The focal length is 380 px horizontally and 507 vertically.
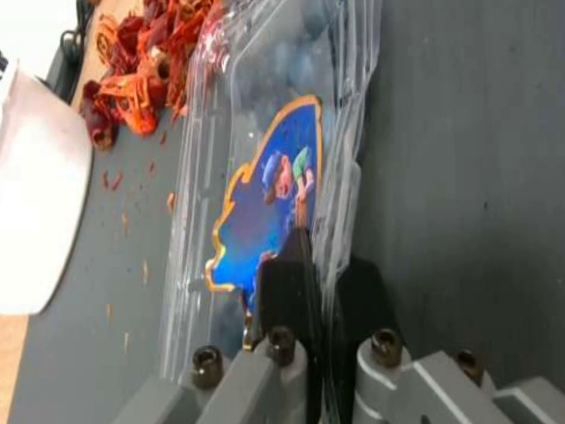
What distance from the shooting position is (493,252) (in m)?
0.107

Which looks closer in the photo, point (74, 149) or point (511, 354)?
point (511, 354)

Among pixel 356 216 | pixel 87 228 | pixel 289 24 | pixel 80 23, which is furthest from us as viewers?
pixel 80 23

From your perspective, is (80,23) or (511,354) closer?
(511,354)

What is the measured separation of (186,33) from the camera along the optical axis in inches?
10.31

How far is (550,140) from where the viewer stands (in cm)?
10.4

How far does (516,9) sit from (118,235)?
29.8cm

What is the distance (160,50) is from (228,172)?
0.411ft

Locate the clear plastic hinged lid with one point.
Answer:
[271, 182]

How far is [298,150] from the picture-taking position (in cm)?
15.5

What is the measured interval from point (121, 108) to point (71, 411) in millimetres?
195

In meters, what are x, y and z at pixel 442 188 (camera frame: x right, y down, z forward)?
(0.053, -0.006, 0.123)

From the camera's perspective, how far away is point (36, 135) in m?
0.373

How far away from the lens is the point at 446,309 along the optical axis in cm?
11.2

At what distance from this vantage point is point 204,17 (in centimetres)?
25.6

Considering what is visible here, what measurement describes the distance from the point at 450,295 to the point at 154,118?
0.851ft

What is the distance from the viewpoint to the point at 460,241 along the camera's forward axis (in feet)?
0.376

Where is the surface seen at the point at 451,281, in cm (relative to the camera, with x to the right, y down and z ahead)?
(5.2, 1.6, 11.4)
